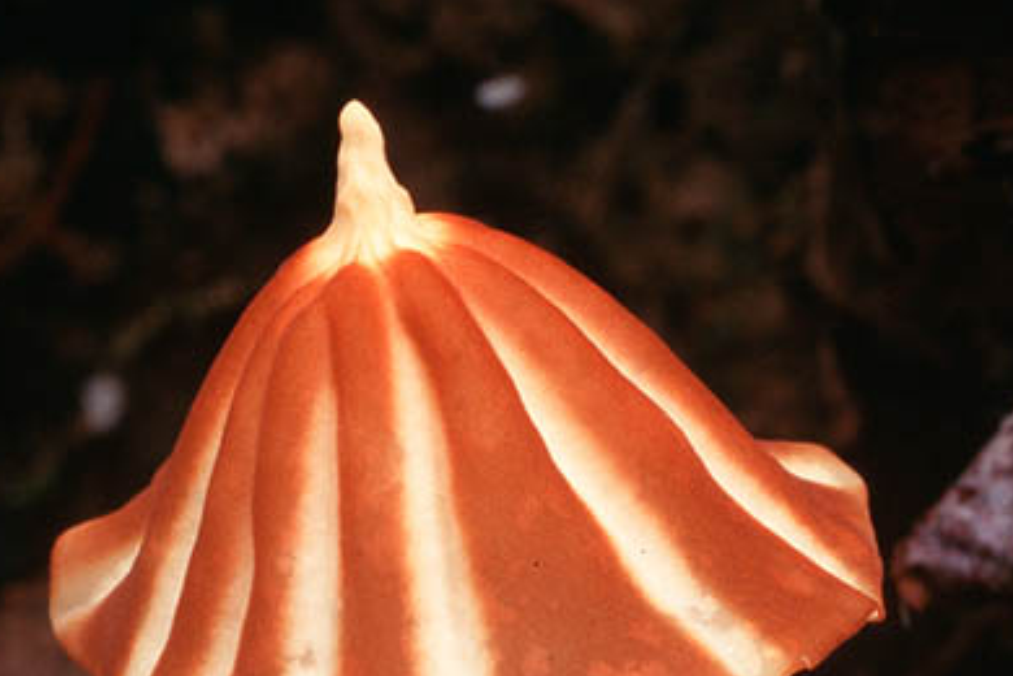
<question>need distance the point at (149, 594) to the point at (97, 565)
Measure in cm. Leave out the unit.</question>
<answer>0.5</answer>
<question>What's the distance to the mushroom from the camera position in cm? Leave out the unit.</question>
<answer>6.6</answer>
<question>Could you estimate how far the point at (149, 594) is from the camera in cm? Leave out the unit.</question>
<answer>7.2</answer>
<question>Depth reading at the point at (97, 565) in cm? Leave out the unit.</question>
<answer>7.6</answer>
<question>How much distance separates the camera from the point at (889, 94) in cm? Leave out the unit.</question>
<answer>8.6</answer>
